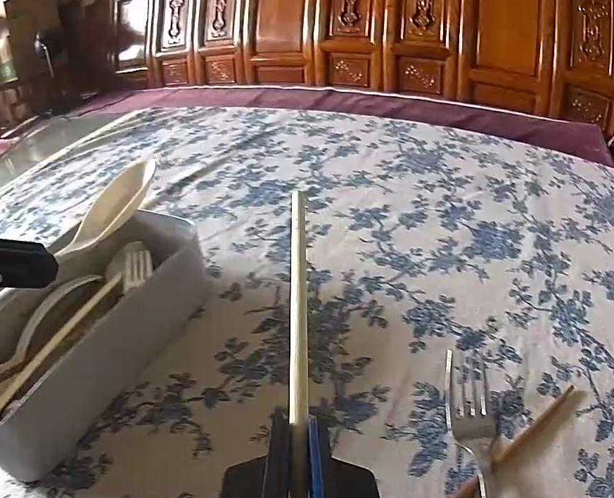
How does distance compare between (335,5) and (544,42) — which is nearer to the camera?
(544,42)

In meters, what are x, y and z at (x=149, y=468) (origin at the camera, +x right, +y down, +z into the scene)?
(-0.087, 0.117, 0.203)

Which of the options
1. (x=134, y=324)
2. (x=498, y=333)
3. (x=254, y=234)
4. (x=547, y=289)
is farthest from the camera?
(x=254, y=234)

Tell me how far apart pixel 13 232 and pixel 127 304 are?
13.77 inches

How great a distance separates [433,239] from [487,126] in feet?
2.33

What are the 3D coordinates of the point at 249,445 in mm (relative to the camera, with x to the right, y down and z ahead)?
(-31, 104, 213)

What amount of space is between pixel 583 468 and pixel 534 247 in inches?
8.40

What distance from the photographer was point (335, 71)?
1.29m

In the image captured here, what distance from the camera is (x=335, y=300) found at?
1.002 ft

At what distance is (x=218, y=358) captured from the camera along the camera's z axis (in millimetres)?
268

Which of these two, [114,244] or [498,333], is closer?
[498,333]

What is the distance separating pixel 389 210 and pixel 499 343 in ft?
0.60

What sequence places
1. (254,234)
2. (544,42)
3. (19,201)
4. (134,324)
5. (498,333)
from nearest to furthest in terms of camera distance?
(134,324), (498,333), (254,234), (19,201), (544,42)

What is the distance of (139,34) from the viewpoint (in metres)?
1.58

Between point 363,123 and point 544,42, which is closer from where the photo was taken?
point 363,123

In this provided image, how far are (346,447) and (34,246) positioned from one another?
7.64 inches

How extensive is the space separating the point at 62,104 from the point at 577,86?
189.8 centimetres

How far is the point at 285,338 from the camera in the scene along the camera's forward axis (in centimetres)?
27.9

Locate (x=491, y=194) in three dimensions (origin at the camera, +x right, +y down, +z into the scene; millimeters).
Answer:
(195, -64, 430)

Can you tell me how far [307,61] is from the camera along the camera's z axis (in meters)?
1.31

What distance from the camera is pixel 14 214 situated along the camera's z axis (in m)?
0.50

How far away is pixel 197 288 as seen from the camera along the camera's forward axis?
11.83 inches

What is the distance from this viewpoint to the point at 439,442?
207mm
